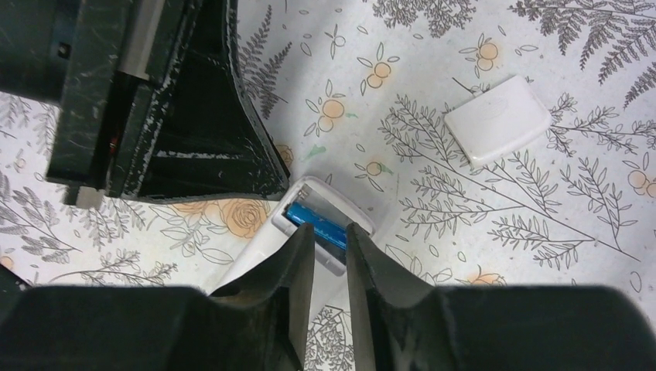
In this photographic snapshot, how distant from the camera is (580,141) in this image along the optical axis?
0.182m

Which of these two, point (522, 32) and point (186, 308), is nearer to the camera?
point (186, 308)

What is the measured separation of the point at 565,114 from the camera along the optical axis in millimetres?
184

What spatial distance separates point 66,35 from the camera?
95 millimetres

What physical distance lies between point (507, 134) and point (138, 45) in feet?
0.572

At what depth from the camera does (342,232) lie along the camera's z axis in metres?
0.183

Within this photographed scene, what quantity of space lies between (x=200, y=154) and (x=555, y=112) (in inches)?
7.39

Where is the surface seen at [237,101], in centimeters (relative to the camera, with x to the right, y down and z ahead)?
(-3.8, -3.6, 13.6)

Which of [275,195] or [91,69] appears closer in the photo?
[91,69]

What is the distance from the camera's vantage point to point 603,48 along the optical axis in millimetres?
183

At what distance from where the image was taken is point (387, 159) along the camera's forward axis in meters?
0.194

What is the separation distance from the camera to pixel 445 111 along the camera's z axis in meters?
0.191

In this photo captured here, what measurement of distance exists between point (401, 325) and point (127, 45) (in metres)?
0.105

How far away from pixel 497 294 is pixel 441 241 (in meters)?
0.162

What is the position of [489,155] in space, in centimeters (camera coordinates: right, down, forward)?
(8.6, -1.8, 18.1)

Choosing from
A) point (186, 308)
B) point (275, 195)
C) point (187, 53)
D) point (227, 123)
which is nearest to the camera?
point (186, 308)

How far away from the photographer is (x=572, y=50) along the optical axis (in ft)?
0.607
